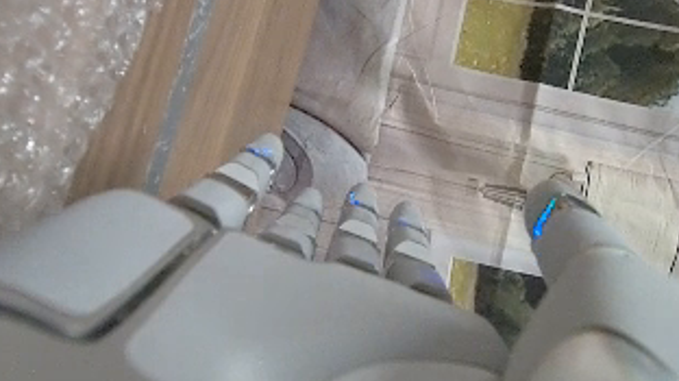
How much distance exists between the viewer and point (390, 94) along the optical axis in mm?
506

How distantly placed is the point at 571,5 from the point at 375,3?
0.654ft

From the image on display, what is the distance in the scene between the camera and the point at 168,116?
23.7 cm

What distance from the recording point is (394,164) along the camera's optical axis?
51.3 cm

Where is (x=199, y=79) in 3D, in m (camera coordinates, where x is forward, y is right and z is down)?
(0.259, -0.073, -0.055)

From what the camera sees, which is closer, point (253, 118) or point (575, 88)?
point (253, 118)

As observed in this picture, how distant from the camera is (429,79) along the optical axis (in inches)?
19.54

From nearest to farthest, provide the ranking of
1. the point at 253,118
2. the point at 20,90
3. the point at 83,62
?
the point at 20,90
the point at 83,62
the point at 253,118

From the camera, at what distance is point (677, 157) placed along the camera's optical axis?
1.513ft

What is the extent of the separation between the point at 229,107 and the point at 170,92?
0.287 feet

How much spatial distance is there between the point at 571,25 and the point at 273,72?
303 mm

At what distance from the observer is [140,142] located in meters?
0.218

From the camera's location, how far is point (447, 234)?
511 millimetres

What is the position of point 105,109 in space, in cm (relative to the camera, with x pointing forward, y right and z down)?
(18.2, -8.5, -2.8)

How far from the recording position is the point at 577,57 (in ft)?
1.525

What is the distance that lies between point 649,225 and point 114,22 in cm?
50.3

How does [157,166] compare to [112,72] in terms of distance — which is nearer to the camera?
[112,72]

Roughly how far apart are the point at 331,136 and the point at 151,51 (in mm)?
313

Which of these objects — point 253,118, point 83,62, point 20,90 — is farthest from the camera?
point 253,118

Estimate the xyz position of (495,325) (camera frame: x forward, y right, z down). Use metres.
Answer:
(0.511, 0.166, 0.130)

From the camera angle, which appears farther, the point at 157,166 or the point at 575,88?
the point at 575,88

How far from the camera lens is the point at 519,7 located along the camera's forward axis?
47.5 cm

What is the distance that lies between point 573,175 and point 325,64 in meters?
0.277
